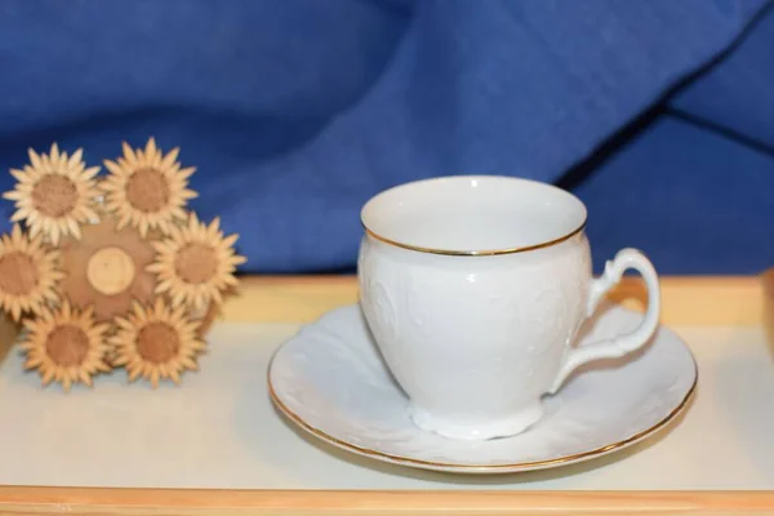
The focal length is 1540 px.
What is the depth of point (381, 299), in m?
0.525
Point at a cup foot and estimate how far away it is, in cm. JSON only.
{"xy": [476, 425], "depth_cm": 53.1}
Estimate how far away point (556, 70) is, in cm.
65.6
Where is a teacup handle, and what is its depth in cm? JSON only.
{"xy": [594, 302], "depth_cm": 54.0}
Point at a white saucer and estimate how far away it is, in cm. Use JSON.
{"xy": [566, 434], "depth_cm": 53.1}
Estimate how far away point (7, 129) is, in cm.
65.2
